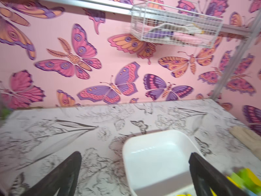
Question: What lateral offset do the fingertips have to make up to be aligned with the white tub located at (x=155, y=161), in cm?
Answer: right 6.7 centimetres

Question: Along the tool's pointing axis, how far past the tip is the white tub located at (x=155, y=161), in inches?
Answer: 7.0 inches

